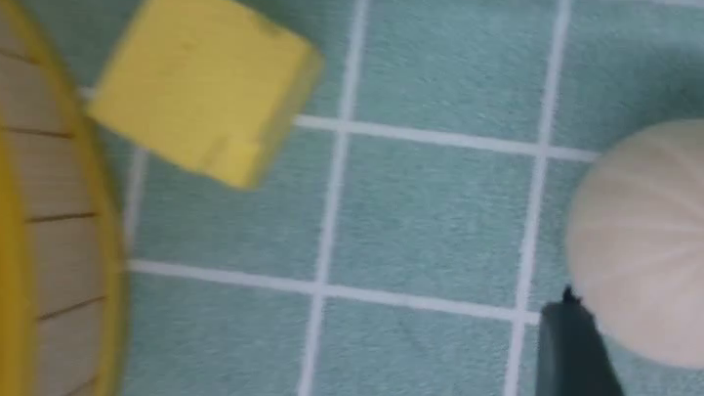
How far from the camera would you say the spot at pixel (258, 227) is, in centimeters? The spot at pixel (258, 227) sits about 21.5 centimeters away.
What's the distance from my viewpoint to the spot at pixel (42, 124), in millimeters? I'd say 185 millimeters.
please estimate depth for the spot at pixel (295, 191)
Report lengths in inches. Somewhere near 8.4 inches.
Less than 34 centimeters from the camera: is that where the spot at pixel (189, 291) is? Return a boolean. true
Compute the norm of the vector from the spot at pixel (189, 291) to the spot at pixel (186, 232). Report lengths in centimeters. Just about 1.4 centimeters.
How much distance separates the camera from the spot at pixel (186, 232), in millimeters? Looks like 216 millimeters.
